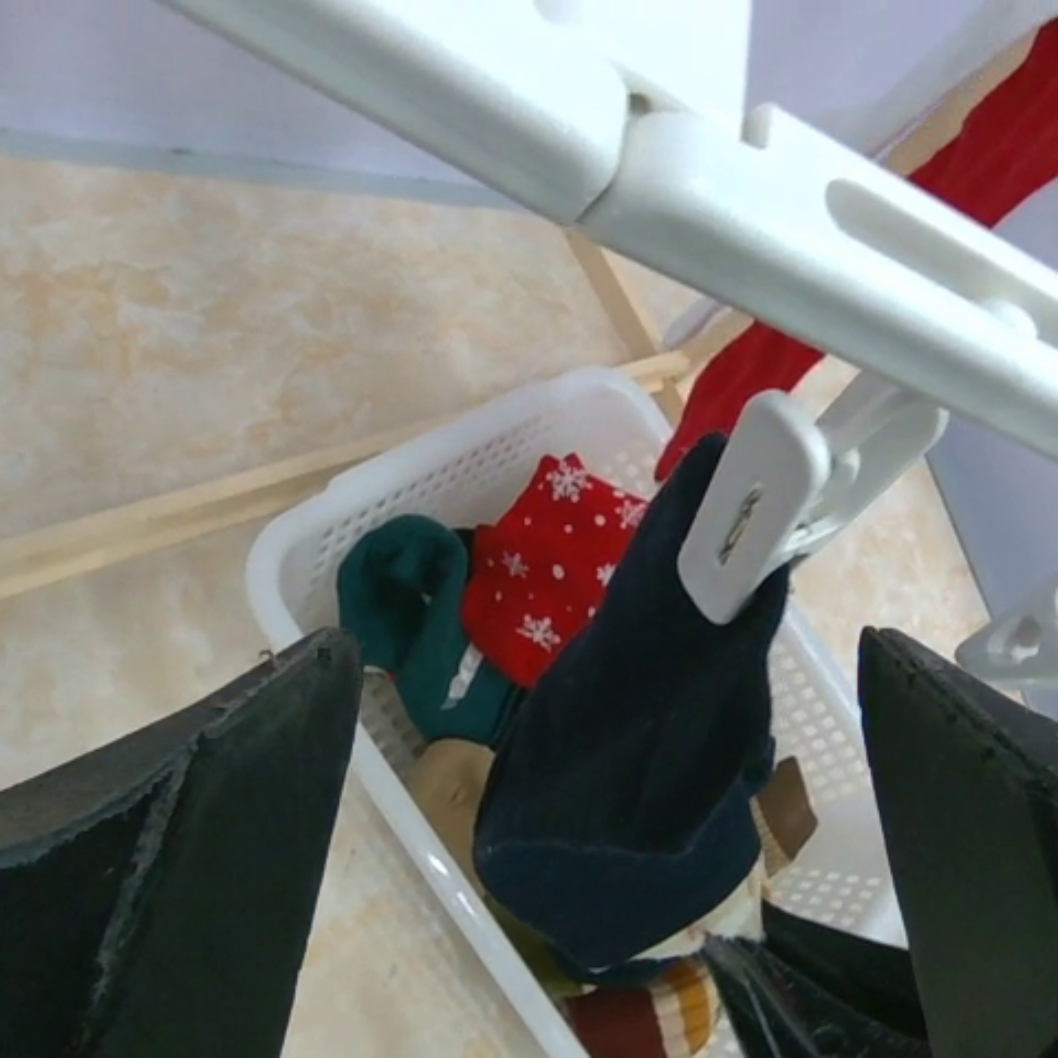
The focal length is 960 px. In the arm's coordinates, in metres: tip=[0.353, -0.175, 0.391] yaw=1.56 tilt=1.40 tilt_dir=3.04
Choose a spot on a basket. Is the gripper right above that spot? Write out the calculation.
Basket: at (450, 479)
Where the gripper would land: (198, 914)
Gap right in the image ≈ 0.069 m
Gap up in the image ≈ 0.209 m
Image right, in the arm's axes = (cos(yaw), sin(yaw)) = (cos(1.56), sin(1.56)) = (0.011, 1.000)
Image up, in the arm's axes = (-sin(yaw), cos(yaw)) = (-1.000, 0.011)
Move = gap right × image right + gap up × image up = 0.069 × (0.011, 1.000) + 0.209 × (-1.000, 0.011) = (-0.208, 0.071) m
Goal = tip + move = (0.353, -0.175) + (-0.208, 0.071) = (0.145, -0.104) m
Length of the move = √((-0.208)² + 0.071²) = 0.220 m
Lined up (within 0.02 m)? 0.220 ≥ 0.02, so no
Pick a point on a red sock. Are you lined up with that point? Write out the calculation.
Red sock: at (1021, 144)
Where the gripper would land: (198, 914)
Gap right in the image ≈ 0.152 m
Gap up in the image ≈ 0.207 m
Image right, in the arm's axes = (cos(yaw), sin(yaw)) = (cos(1.56), sin(1.56)) = (0.011, 1.000)
Image up, in the arm's axes = (-sin(yaw), cos(yaw)) = (-1.000, 0.011)
Move = gap right × image right + gap up × image up = 0.152 × (0.011, 1.000) + 0.207 × (-1.000, 0.011) = (-0.205, 0.154) m
Goal = tip + move = (0.353, -0.175) + (-0.205, 0.154) = (0.148, -0.021) m
Length of the move = √((-0.205)² + 0.154²) = 0.256 m
Lined up (within 0.02 m)? 0.256 ≥ 0.02, so no
